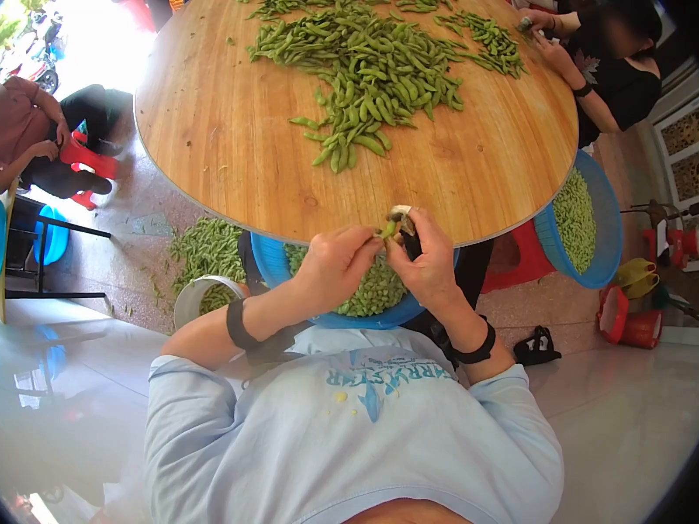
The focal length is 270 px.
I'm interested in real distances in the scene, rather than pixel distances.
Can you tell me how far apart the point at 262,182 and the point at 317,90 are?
0.614 feet

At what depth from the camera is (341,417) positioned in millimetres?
217

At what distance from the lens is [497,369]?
1.087 ft

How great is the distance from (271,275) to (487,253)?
1.505 ft

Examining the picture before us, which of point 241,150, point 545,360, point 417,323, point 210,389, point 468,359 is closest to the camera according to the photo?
point 210,389

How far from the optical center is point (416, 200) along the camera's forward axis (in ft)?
1.24

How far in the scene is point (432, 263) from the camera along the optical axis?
0.28 meters

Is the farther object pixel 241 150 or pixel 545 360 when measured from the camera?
pixel 545 360

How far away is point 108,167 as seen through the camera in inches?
40.01

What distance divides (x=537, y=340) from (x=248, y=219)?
1.36 meters

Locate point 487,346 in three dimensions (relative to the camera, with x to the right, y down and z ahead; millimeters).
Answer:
(192, 117, 323)

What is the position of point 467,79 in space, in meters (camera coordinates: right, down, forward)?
(0.239, -0.352, 0.399)

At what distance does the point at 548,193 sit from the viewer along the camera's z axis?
1.275 ft

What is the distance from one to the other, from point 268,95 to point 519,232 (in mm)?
776

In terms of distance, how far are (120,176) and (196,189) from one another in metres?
1.36

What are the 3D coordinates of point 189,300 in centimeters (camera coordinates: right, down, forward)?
(-54.2, 13.7, 79.2)

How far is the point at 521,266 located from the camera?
776 mm

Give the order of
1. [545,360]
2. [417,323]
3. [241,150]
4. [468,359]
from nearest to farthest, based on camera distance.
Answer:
[468,359], [241,150], [417,323], [545,360]

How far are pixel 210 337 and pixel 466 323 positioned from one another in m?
0.31

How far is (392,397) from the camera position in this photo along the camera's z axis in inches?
9.69

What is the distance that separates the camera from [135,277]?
3.547ft

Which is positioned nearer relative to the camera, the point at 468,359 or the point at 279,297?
the point at 279,297
